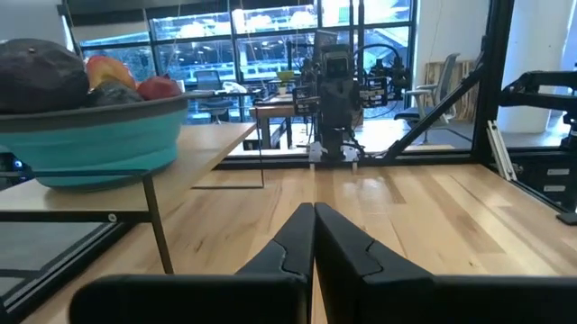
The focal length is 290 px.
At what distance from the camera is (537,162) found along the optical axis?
697mm

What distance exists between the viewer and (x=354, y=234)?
0.254ft

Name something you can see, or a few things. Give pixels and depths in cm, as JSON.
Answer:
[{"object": "bowl", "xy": [91, 135], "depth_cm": 25.0}]

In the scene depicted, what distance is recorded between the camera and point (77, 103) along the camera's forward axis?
0.244 m

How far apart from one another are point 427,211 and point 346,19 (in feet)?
13.210

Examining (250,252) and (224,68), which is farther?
(224,68)

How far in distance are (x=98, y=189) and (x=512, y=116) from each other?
172.01 inches

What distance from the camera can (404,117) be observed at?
10.233 ft

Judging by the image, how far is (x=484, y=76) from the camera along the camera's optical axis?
0.662m

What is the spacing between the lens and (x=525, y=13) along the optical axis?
10.396 ft

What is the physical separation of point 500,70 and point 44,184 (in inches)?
33.08

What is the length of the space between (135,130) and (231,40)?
429.8 cm

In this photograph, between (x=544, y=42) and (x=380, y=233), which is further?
(x=544, y=42)

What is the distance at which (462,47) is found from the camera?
3.558 meters

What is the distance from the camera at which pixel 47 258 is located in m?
0.407

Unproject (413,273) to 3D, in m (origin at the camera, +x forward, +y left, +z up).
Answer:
(0.057, -0.024, -0.021)

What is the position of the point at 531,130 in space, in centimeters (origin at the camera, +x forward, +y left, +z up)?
(342.9, -286.2, 40.6)

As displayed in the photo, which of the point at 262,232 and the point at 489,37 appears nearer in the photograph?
the point at 262,232
